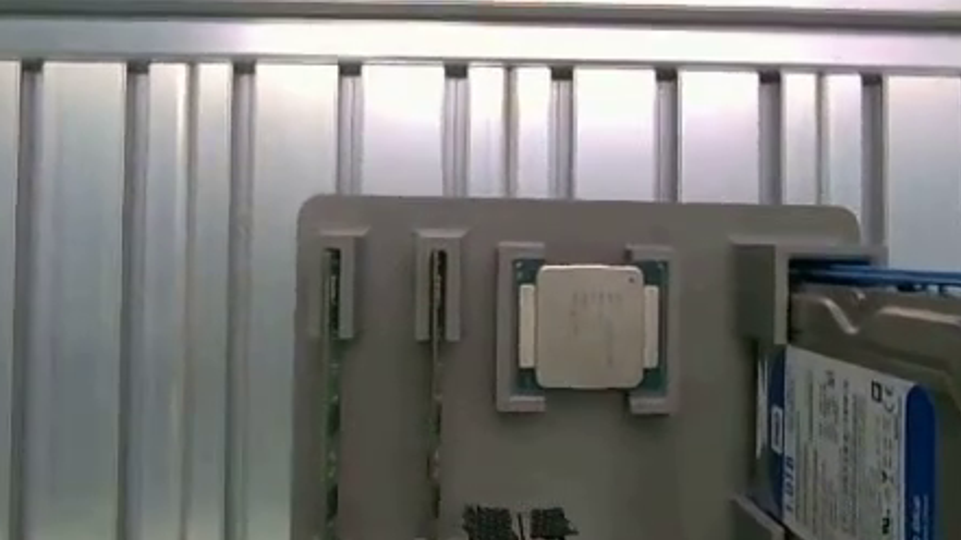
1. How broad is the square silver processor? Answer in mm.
Maybe 38 mm.
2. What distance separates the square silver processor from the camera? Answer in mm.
About 301 mm from the camera.
